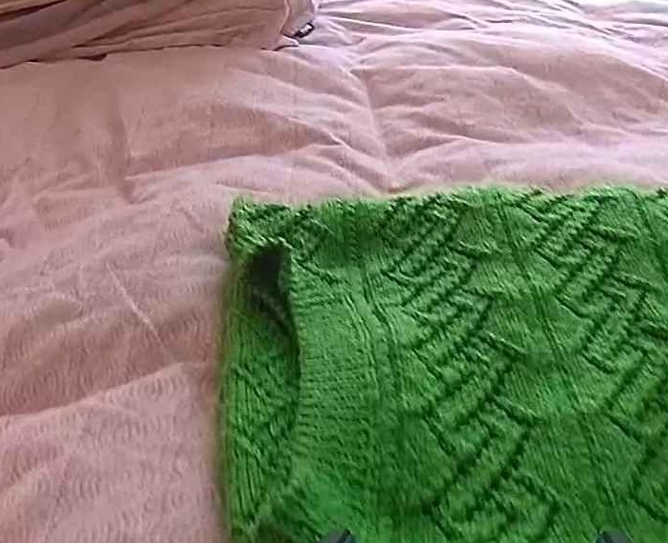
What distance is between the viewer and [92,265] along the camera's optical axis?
37.3cm

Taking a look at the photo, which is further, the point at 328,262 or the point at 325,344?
the point at 328,262

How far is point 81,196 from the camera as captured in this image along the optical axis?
20.44 inches

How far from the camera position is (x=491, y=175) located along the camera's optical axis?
0.475 m

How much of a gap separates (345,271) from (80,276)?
147 mm

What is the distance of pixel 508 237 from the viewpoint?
13.17 inches

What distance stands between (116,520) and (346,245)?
0.173 meters

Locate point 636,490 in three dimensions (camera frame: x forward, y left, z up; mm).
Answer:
(208, -98, -71)

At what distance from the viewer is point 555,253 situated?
321mm

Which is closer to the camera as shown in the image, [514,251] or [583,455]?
[583,455]

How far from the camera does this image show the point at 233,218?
349 millimetres

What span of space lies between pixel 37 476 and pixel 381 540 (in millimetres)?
139

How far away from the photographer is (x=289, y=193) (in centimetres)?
45.3

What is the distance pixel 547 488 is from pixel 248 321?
0.148 metres

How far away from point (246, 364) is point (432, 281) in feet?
0.309

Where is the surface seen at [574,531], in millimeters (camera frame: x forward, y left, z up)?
(195, -72, -78)

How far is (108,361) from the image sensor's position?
12.70 inches

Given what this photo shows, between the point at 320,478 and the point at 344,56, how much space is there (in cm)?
60.0

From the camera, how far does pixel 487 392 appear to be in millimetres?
254

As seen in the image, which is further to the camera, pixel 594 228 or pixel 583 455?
pixel 594 228

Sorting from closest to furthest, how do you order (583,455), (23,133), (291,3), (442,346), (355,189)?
1. (583,455)
2. (442,346)
3. (355,189)
4. (23,133)
5. (291,3)

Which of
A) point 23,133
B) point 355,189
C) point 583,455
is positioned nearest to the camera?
point 583,455

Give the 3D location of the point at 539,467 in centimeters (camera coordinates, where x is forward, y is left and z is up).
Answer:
(21.9, -6.7, -6.4)
